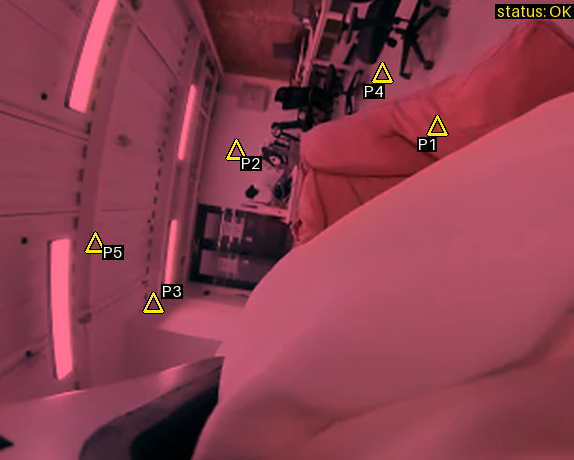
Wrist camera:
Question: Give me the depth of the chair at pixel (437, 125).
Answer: 0.54 m.

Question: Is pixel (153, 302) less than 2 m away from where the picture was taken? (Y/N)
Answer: N.

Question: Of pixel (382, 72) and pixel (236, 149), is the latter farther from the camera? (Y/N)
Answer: Y.

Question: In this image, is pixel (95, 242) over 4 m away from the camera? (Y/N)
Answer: N.

